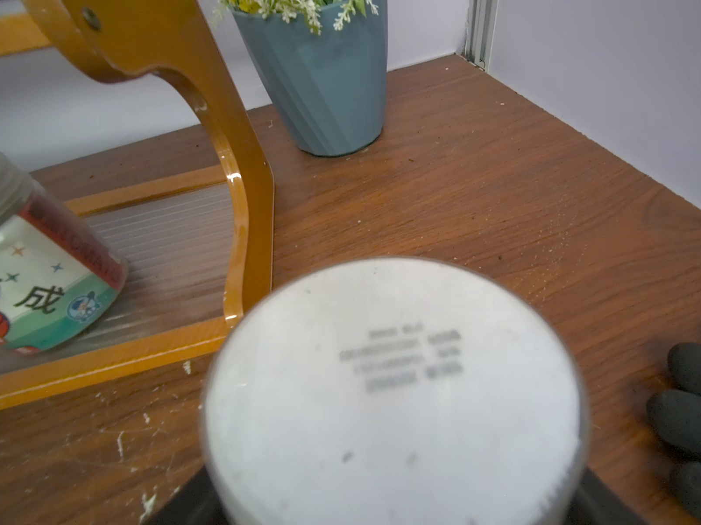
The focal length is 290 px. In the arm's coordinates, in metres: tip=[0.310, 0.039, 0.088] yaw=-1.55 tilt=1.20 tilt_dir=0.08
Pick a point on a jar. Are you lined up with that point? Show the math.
Jar: at (35, 276)
Going straight down, the gripper lands at: (402, 474)
Error right in the image ≈ -0.201 m
Error up in the image ≈ 0.080 m
Image right, in the arm's axes = (cos(yaw), sin(yaw)) = (cos(-1.55), sin(-1.55)) = (0.021, -1.000)
Image up, in the arm's axes = (-sin(yaw), cos(yaw)) = (1.000, 0.021)
Move = error right × image right + error up × image up = -0.201 × (0.021, -1.000) + 0.080 × (1.000, 0.021) = (0.076, 0.203) m
Target = tip + move = (0.310, 0.039) + (0.076, 0.203) = (0.386, 0.242) m
Length of the move = √(0.076² + 0.203²) = 0.217 m
Lined up (within 0.02 m)? 0.217 ≥ 0.02, so no
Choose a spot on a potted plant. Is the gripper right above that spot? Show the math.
Potted plant: at (321, 59)
Going straight down, the gripper lands at: (402, 474)
Error right in the image ≈ -0.047 m
Error up in the image ≈ 0.252 m
Image right, in the arm's axes = (cos(yaw), sin(yaw)) = (cos(-1.55), sin(-1.55)) = (0.021, -1.000)
Image up, in the arm's axes = (-sin(yaw), cos(yaw)) = (1.000, 0.021)
Move = error right × image right + error up × image up = -0.047 × (0.021, -1.000) + 0.252 × (1.000, 0.021) = (0.251, 0.052) m
Target = tip + move = (0.310, 0.039) + (0.251, 0.052) = (0.561, 0.091) m
Length of the move = √(0.251² + 0.052²) = 0.256 m
Lined up (within 0.02 m)? 0.256 ≥ 0.02, so no
